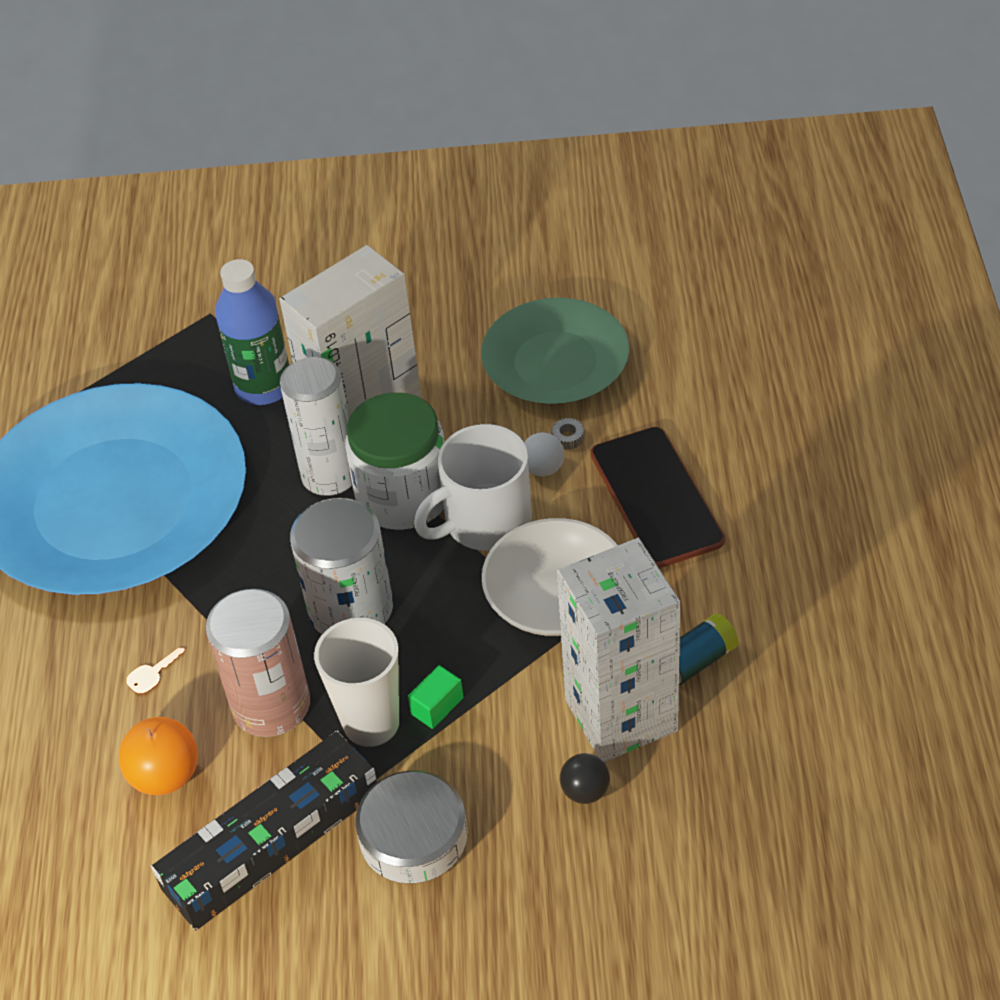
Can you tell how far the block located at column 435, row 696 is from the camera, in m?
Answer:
Roughly 1.50 m.
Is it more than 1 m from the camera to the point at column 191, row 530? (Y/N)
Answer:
Y.
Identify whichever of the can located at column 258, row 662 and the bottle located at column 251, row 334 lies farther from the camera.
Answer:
I think the bottle.
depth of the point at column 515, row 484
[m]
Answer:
1.58 m.
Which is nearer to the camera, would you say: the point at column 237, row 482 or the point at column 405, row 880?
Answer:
the point at column 405, row 880
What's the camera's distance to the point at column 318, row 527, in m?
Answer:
Its depth is about 1.52 m.
